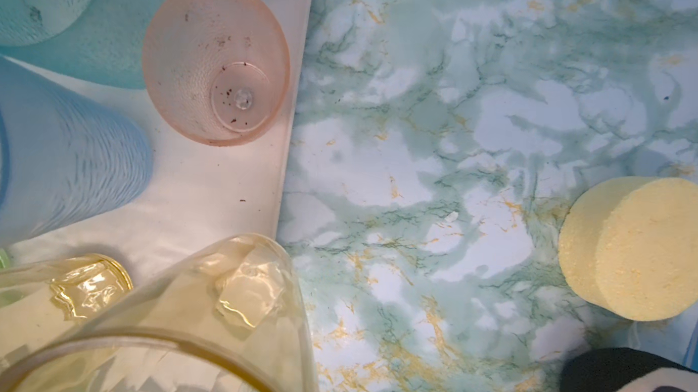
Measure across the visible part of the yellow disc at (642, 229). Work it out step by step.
Actual size ≈ 10.0 cm
Endpoints: (640, 321), (644, 178)
Apparent size = √((644 − 640)² + (321 − 178)²) = 143 px
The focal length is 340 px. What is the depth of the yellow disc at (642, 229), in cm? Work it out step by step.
Depth = focal length × actual size ÷ apparent size = 340 × 10.0 ÷ 143 = 23.8 cm
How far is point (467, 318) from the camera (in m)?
0.282
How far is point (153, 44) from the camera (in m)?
0.169
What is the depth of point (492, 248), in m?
0.275
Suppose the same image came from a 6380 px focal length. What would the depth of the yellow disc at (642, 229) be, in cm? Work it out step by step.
Depth = focal length × actual size ÷ apparent size = 6380 × 10.0 ÷ 143 = 446.2 cm
